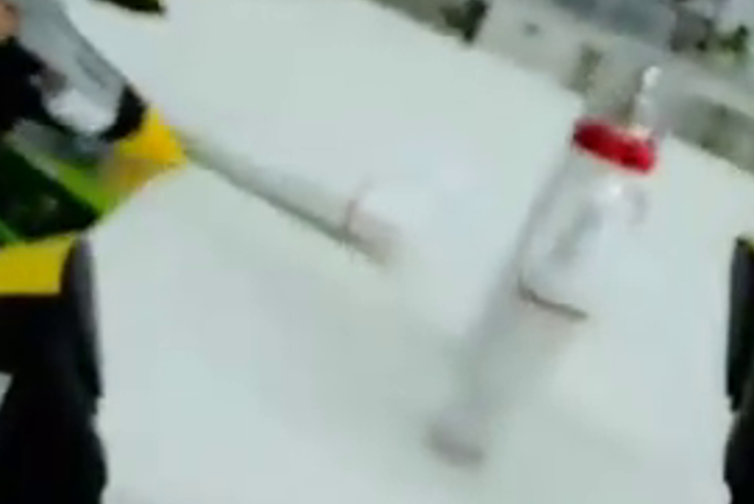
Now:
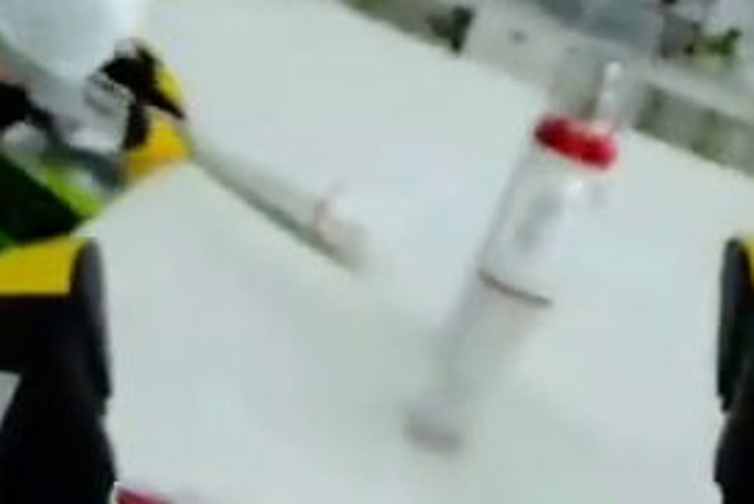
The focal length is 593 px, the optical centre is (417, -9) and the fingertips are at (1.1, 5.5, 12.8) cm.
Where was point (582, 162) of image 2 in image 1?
[621, 167]
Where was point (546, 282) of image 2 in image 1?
[585, 296]
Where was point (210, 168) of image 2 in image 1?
[219, 170]
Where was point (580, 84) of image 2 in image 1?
[615, 86]
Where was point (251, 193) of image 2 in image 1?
[271, 194]
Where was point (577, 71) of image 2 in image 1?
[614, 73]
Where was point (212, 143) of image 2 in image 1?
[219, 143]
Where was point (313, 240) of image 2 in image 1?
[346, 240]
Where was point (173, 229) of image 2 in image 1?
[185, 232]
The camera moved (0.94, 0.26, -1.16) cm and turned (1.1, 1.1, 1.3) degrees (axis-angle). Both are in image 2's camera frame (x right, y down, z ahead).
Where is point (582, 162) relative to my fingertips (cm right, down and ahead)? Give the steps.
In image 1: (621, 167)
Lens distortion: too large to triangulate
Depth ≈ 22.2 cm
Right of the camera ≈ 6.6 cm
Down from the camera ≈ 6.8 cm
Offset = (right, down, depth) - fingertips = (6.6, 6.8, 22.2) - (1.1, 5.5, 12.8) = (5.5, 1.3, 9.4) cm
Would the fingertips close on that exact spot? no
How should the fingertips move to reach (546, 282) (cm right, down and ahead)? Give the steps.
In image 1: (585, 296)
Lens distortion: too large to triangulate
Depth ≈ 17.4 cm
Right of the camera ≈ 4.2 cm
Down from the camera ≈ 9.5 cm
Offset = (right, down, depth) - fingertips = (4.2, 9.5, 17.4) - (1.1, 5.5, 12.8) = (3.1, 4.0, 4.6) cm
Would the fingertips close on that exact spot? no
